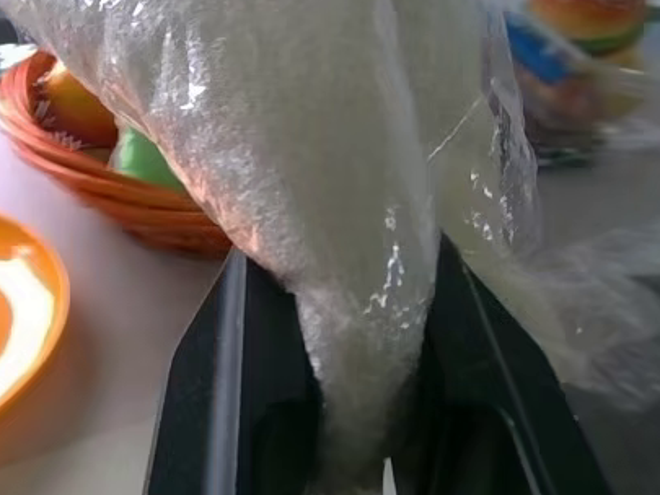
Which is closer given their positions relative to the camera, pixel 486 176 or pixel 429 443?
pixel 429 443

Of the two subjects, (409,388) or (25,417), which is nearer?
(409,388)

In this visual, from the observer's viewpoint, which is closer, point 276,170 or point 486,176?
point 276,170

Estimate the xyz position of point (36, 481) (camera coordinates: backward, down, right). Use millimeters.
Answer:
(-237, 87, -109)

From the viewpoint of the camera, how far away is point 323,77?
7.2cm

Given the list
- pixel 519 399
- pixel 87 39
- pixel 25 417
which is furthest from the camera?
pixel 25 417

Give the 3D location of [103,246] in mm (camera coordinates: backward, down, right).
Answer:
(-346, 0, -124)

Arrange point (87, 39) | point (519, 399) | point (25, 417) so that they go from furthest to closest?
1. point (25, 417)
2. point (87, 39)
3. point (519, 399)

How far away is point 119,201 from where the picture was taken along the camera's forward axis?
32.2cm

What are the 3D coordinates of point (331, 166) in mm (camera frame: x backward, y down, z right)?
(-68, -9, 0)

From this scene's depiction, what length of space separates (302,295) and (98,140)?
35.6cm

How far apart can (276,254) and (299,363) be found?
0.038ft

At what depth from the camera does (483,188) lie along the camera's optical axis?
0.351 feet

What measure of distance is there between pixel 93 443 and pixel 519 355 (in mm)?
231

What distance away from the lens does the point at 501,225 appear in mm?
123

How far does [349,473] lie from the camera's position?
0.222 feet

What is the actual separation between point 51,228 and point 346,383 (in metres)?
0.333

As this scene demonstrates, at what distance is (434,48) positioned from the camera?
0.098 meters

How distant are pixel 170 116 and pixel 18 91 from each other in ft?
1.116

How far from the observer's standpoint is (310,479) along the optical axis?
6.6 centimetres

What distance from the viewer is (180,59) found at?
0.077 meters

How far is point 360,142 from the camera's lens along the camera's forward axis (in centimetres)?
7.0

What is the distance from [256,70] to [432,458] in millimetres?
45
